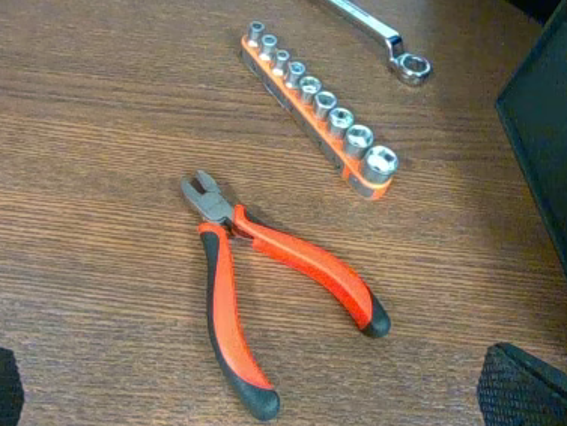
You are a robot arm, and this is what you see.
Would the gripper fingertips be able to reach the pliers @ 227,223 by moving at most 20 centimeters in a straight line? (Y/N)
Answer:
Y
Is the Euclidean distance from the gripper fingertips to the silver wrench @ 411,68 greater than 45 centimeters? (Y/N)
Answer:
N
